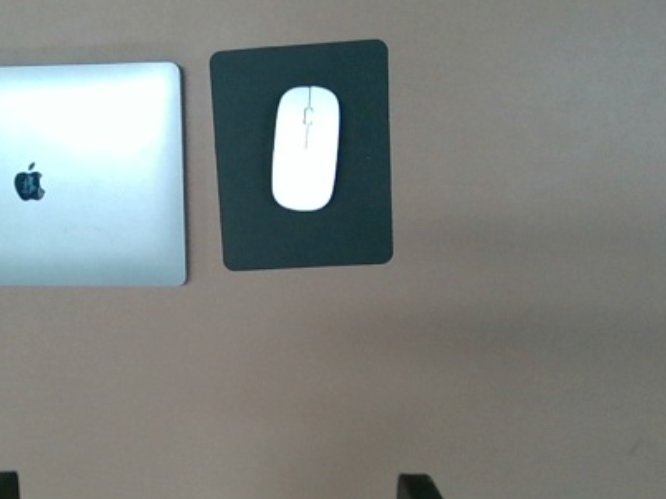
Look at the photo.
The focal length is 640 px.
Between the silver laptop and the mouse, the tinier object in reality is the mouse.
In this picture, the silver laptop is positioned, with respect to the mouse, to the left.
